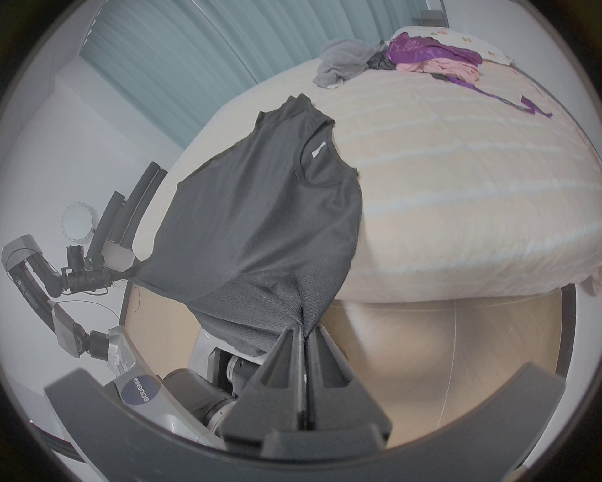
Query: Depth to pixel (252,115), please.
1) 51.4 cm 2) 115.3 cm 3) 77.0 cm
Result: 1) 51.4 cm
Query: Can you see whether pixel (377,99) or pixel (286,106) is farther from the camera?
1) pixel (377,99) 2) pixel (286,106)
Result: 2) pixel (286,106)
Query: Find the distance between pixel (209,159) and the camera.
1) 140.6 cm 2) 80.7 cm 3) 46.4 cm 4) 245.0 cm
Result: 3) 46.4 cm
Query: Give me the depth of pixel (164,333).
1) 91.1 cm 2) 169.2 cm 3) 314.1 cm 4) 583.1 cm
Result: 1) 91.1 cm
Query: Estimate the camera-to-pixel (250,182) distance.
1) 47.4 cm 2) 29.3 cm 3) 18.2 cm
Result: 2) 29.3 cm
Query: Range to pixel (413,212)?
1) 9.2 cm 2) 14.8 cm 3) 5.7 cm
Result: 2) 14.8 cm
